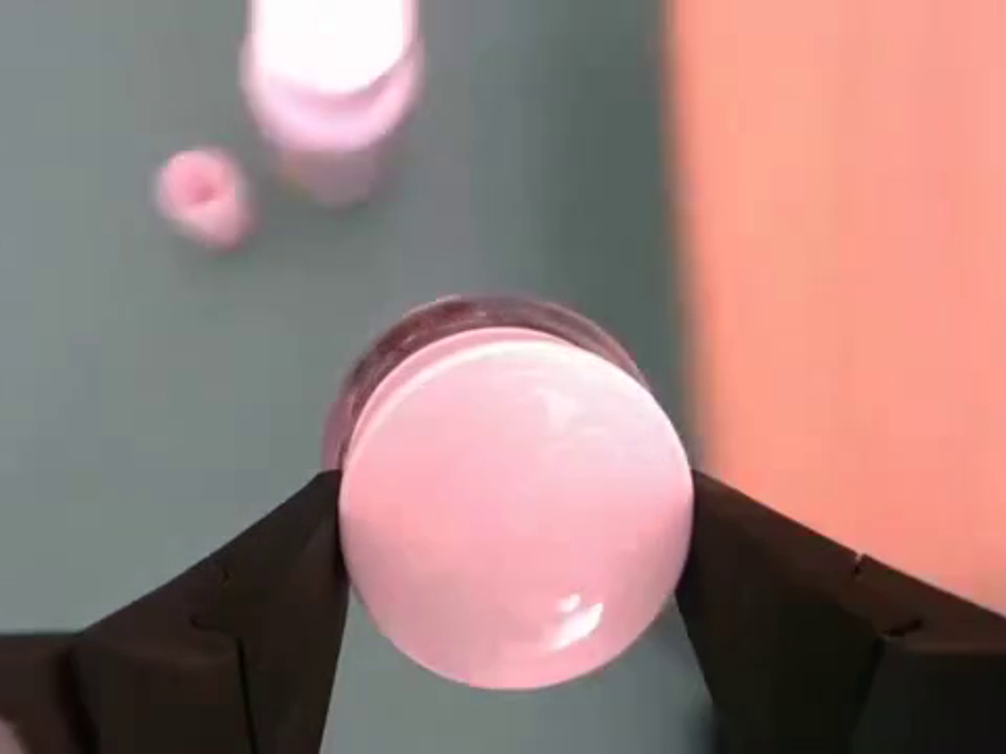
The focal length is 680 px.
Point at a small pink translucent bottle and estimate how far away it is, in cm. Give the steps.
Position in the image: (504, 447)
Opposite edges: (340, 523), (683, 456)
Span in pixels = √((683 − 340)² + (523 − 456)²) = 349 px
Real span ≈ 4.6 cm
Distance = focal length × real span ÷ span in pixels = 680 × 4.6 ÷ 349 = 9.0 cm
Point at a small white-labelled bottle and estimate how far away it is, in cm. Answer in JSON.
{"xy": [332, 53], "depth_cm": 23.3}
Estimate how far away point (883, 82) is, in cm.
25.4
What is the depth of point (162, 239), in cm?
34.6
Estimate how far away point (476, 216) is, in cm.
37.5
